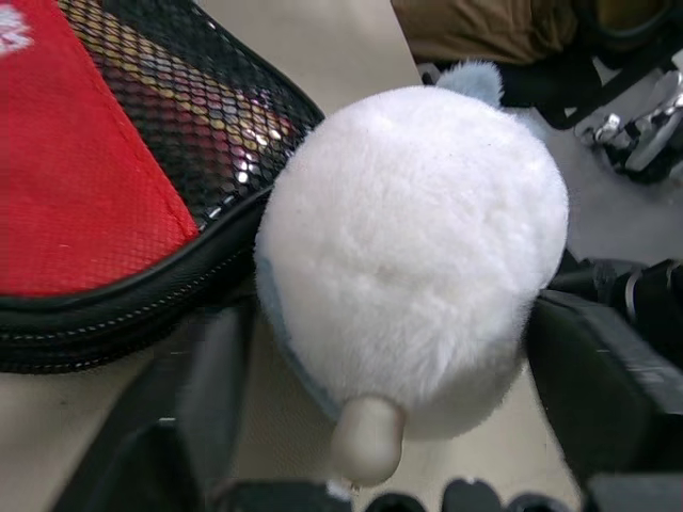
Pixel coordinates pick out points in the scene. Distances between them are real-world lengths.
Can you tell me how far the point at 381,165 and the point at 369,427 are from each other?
0.051 metres

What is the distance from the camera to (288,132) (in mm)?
137

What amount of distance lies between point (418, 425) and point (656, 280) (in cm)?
27.1

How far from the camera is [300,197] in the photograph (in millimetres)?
90

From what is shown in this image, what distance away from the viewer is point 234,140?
126 millimetres

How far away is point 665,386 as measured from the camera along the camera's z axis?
0.206 feet

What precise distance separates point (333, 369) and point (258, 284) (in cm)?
2.7

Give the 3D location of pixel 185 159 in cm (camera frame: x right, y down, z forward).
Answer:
(-4.4, -2.8, 11.6)

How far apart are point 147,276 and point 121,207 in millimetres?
20

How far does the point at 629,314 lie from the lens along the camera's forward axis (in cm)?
28.0

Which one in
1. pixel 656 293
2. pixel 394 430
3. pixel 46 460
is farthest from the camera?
pixel 656 293

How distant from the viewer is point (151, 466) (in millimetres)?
64

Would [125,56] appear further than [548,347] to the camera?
Yes

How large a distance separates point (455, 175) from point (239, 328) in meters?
0.057

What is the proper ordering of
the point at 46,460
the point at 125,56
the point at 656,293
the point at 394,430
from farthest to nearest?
the point at 656,293, the point at 125,56, the point at 46,460, the point at 394,430

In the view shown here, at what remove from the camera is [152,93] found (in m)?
0.126

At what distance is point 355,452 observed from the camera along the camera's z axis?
2.94 inches

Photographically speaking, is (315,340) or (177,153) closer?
(315,340)

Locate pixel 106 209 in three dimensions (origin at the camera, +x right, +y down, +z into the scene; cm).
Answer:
(-5.9, -1.3, 10.4)

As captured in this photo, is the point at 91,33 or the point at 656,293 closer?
the point at 91,33

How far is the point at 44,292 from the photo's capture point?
0.092 meters

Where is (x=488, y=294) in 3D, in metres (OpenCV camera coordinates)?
(0.029, 0.007, 0.084)

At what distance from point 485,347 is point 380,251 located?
0.028 m
